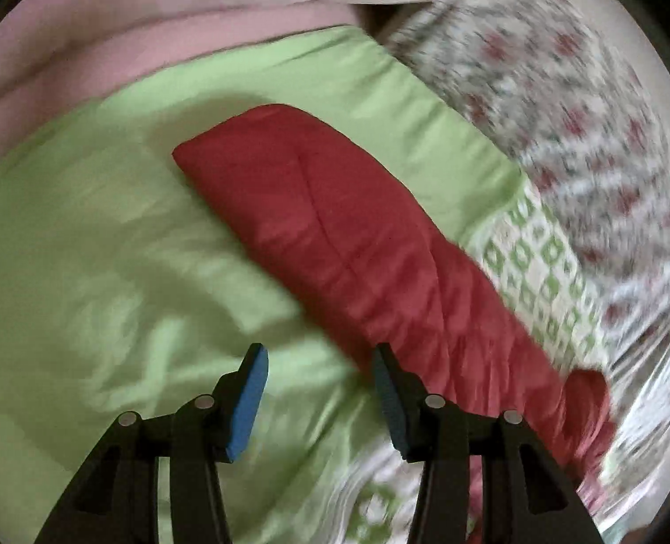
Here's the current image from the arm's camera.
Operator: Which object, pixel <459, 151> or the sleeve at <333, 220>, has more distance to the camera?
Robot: Pixel <459, 151>.
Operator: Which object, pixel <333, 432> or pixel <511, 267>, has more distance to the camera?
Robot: Pixel <511, 267>.
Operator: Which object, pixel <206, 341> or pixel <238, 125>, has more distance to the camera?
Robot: Pixel <238, 125>.
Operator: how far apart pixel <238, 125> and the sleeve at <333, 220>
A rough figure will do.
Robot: Around 80 millimetres.
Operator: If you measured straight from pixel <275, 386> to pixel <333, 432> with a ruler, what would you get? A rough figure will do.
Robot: Around 39 millimetres.
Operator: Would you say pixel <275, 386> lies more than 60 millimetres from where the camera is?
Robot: Yes.
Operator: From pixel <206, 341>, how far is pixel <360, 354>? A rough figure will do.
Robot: Around 73 millimetres.
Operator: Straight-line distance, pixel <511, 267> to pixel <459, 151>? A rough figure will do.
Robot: Around 145 millimetres.
